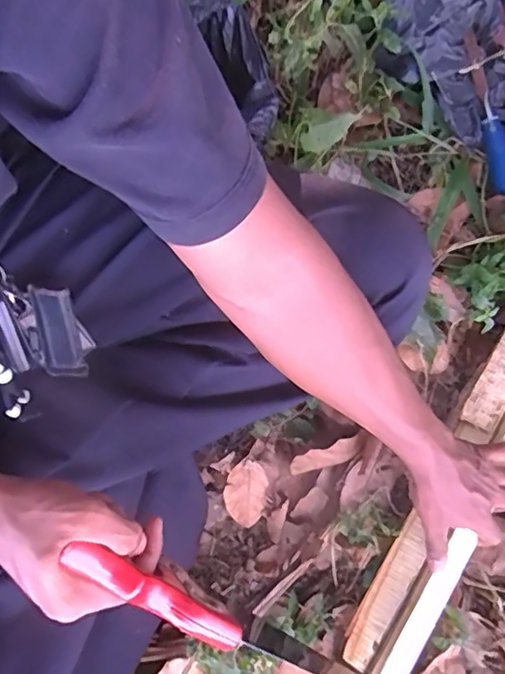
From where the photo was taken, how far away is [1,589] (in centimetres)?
43.3

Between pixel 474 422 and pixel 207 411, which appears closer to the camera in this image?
pixel 207 411

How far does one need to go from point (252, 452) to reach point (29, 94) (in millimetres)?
408

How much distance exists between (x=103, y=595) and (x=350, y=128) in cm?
49.3

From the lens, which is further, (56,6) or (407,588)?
(407,588)

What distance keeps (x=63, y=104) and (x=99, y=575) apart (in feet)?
0.85

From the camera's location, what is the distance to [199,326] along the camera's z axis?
438mm

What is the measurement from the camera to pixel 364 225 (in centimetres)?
39.3

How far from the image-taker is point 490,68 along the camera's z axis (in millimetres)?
555

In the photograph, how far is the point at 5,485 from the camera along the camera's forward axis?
34.9cm

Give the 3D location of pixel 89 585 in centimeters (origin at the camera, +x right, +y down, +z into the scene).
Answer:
(-9.4, 14.8, 33.9)

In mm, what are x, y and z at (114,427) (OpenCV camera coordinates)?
(-109, 74, 465)

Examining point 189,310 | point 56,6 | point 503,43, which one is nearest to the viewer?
point 56,6

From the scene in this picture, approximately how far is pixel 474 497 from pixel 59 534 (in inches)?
13.57

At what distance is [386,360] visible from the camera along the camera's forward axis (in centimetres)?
39.0

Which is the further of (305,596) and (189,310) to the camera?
(305,596)

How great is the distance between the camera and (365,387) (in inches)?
15.07

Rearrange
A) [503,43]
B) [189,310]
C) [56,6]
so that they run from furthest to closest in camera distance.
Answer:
[503,43]
[189,310]
[56,6]

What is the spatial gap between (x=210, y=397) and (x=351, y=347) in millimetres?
140

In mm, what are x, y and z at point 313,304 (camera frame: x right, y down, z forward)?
(39, -19, 337)

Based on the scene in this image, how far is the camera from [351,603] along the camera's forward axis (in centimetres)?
56.8

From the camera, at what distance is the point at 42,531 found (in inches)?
13.14

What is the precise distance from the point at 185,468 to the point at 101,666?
0.556 feet
